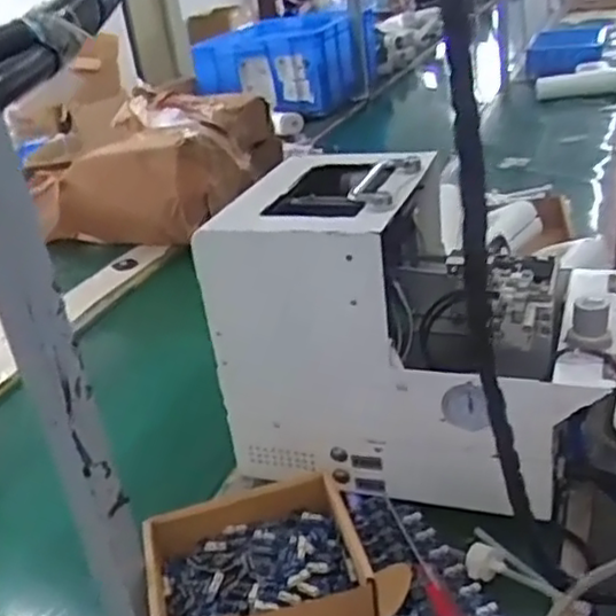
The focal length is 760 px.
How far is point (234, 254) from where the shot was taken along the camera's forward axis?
2.096ft

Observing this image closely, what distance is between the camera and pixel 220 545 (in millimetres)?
648

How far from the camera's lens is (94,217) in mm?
1465

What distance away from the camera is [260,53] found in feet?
7.507

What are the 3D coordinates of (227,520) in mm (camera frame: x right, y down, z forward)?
(-71, 186, 666)

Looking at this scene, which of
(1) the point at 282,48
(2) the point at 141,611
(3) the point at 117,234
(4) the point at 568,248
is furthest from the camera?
(1) the point at 282,48

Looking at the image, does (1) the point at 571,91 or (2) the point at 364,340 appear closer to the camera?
(2) the point at 364,340

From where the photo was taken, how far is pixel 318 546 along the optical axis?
62.6 centimetres

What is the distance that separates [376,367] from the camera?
0.650 meters

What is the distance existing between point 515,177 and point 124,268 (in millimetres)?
902

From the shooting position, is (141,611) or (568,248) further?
(568,248)

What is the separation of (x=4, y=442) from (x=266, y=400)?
0.486 meters

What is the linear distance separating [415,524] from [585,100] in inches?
75.77

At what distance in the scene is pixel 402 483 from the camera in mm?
694

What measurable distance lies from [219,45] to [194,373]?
1.396 meters

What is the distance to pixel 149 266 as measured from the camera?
1338 mm

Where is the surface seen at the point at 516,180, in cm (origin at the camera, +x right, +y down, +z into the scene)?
(46.8, -28.6, 172.0)

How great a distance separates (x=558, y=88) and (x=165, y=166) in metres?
1.487

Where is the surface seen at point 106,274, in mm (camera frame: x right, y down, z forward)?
(-360, -59, 1357)

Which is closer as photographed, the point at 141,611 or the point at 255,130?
the point at 141,611

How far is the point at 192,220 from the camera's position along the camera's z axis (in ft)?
4.517

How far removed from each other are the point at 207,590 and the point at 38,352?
9.61 inches

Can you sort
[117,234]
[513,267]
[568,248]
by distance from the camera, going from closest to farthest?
[513,267], [568,248], [117,234]
